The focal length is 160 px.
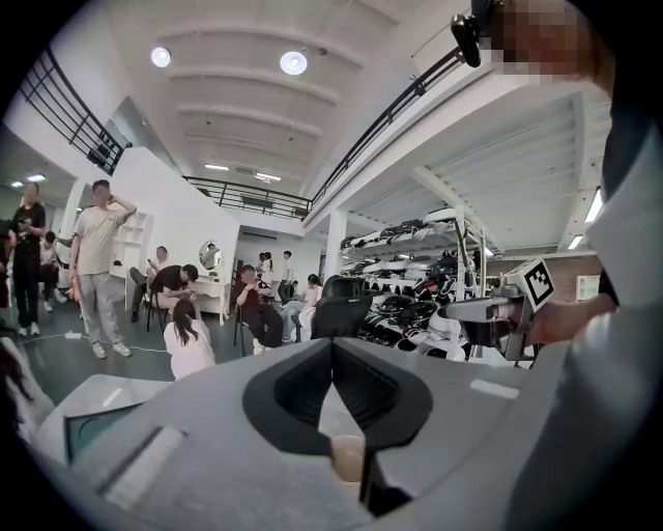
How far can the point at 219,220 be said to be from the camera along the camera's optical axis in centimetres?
288.3

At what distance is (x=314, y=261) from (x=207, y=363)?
5181 mm

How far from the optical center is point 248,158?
608.9 centimetres

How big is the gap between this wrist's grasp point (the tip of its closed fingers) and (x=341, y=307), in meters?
1.085

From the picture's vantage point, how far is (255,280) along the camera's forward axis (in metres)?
2.019

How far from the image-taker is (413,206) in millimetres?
2831

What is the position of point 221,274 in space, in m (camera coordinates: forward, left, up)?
(2.827, 2.245, -0.248)

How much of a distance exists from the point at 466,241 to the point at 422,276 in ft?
1.901

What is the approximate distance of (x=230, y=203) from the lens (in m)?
4.736

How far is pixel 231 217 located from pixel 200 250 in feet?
3.160

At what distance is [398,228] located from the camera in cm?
154.1

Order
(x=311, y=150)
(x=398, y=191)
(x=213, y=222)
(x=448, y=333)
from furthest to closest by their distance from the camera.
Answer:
(x=311, y=150) → (x=213, y=222) → (x=398, y=191) → (x=448, y=333)

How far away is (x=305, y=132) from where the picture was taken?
4833mm

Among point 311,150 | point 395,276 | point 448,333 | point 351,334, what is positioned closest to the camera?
point 448,333

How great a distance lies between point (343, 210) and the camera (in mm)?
2887

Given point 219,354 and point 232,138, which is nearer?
point 219,354

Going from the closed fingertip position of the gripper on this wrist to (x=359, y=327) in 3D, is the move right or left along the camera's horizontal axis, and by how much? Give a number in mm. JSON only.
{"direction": "right", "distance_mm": 251}

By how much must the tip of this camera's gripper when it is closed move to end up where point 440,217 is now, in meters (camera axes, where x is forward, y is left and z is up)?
(0.979, -0.878, 0.416)

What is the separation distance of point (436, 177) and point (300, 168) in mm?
6875

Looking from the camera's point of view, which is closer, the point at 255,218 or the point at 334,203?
the point at 334,203

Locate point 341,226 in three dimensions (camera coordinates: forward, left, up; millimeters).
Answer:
(2859, -194, 662)

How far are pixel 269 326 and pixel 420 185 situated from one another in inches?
117.00

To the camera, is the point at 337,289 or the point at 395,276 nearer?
the point at 337,289

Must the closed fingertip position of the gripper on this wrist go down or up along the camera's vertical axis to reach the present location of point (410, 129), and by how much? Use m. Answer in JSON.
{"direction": "up", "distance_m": 1.432}

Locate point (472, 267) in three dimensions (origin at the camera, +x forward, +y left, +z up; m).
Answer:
(1.038, -1.176, -0.040)

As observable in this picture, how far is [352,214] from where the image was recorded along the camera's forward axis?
3.519 m

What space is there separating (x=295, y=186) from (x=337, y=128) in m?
4.168
